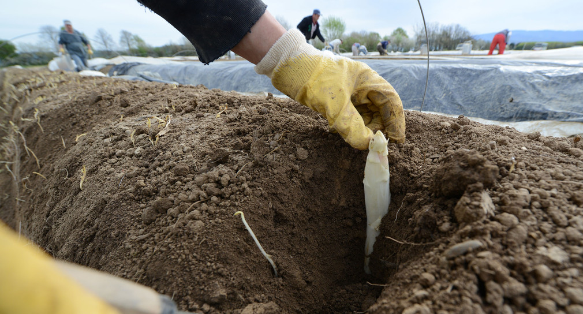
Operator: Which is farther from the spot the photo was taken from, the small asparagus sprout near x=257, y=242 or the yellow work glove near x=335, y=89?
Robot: the yellow work glove
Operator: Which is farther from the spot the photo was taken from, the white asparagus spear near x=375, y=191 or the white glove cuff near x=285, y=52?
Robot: the white glove cuff
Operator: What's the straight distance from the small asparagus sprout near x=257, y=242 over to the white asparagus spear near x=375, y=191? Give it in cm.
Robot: 15.5 centimeters
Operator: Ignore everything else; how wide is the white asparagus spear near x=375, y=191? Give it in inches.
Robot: 1.2 inches
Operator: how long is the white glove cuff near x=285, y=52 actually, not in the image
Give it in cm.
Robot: 8.4 centimeters
